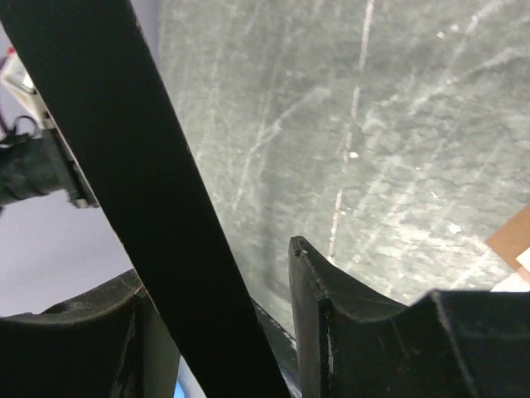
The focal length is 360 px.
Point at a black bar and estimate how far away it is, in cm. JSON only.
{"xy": [78, 41], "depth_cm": 6.1}
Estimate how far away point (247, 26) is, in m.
0.456
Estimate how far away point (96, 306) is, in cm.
7.5
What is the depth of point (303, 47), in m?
0.380
